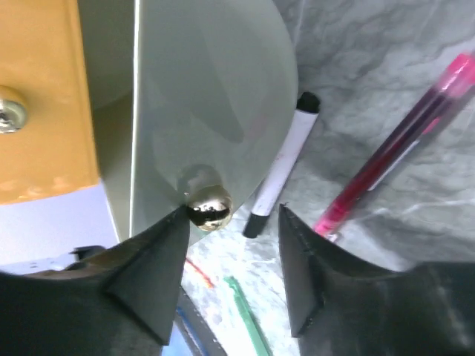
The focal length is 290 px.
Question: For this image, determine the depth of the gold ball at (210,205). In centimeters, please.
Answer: 13.5 cm

